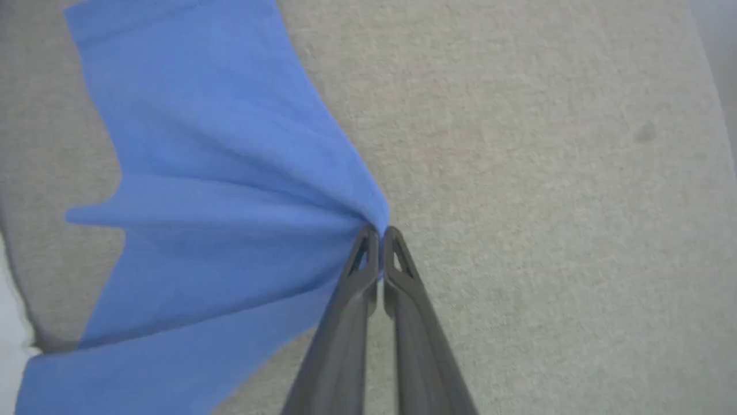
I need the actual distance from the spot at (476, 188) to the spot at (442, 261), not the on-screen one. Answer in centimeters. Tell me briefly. It comes to 4.0 cm.
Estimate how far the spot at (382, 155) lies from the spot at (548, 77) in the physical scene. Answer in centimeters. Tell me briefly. I'd say 10.0 cm.
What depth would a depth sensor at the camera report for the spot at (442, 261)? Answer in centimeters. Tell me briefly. That's 13.6 cm.
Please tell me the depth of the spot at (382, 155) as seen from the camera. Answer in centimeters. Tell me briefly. About 13.8 cm from the camera.
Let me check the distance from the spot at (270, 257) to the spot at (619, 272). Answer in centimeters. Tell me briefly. That's roughly 17.2 cm.
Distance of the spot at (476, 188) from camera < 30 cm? Yes
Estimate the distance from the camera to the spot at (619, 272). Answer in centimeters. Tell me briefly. Close to 14.0 cm.
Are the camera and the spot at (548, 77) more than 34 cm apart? No
